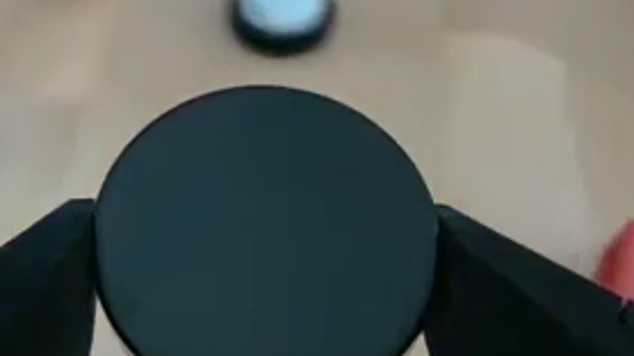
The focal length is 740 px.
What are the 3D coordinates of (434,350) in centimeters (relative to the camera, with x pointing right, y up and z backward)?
(1.5, -2.2, -10.4)

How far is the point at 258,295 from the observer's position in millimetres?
94

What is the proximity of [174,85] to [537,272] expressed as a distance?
0.23 metres

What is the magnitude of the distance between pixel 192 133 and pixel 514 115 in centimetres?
22.0

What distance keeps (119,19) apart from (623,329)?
275 millimetres

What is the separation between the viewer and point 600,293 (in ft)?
0.27

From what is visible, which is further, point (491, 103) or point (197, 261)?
point (491, 103)

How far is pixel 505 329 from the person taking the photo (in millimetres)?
86

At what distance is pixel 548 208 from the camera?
0.28 metres

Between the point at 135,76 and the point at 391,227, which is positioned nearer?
the point at 391,227

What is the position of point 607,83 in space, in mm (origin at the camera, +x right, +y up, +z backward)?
(113, 38, -314)

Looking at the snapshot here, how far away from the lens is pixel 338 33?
0.32 metres

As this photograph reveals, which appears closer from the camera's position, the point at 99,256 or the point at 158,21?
the point at 99,256

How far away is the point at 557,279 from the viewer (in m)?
0.09

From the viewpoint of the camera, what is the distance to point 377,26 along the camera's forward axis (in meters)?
0.32

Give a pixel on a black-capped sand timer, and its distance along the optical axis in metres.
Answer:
(267,261), 0.096 metres

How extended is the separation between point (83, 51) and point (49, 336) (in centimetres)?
24.4

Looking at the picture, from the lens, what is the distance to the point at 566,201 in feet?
0.93
